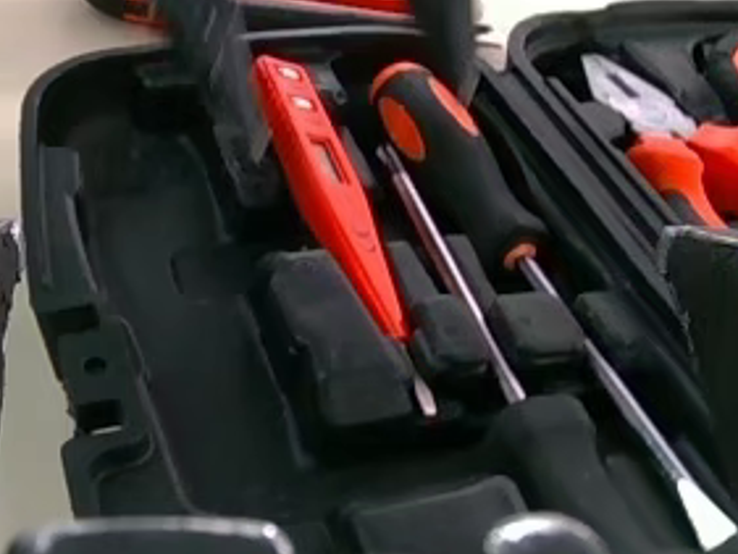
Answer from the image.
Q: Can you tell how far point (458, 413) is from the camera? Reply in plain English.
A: Maybe 232 millimetres.
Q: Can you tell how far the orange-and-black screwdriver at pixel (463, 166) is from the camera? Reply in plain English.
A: Maybe 283 millimetres.
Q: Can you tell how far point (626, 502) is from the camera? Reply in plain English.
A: Maybe 216 millimetres.
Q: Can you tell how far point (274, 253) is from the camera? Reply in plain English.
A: Maybe 248 millimetres.
